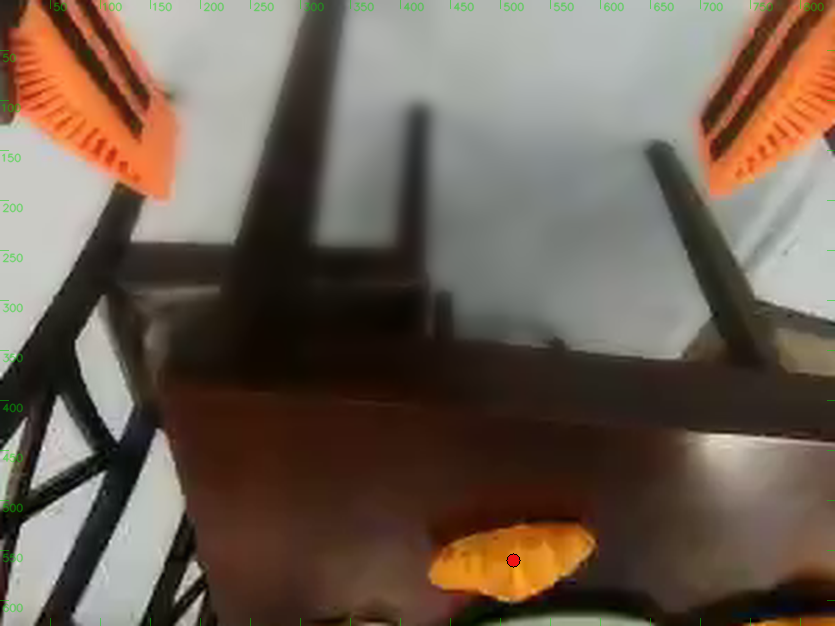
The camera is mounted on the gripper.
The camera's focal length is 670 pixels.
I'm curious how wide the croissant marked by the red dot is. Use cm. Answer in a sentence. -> Width-wise, the croissant marked by the red dot comes in at 6.2 cm.
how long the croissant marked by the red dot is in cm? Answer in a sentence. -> The longest visible dimension of the croissant marked by the red dot is 12.5 cm.
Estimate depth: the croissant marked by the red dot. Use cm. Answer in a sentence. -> From the look of it, the croissant marked by the red dot is 52.2 cm from the camera.
